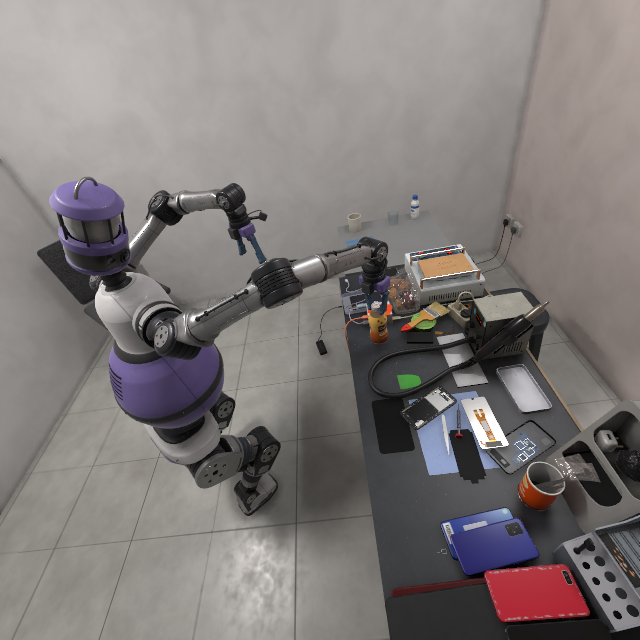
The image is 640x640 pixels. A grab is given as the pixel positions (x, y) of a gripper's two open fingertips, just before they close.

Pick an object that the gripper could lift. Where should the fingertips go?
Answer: [[520, 468], [564, 499]]

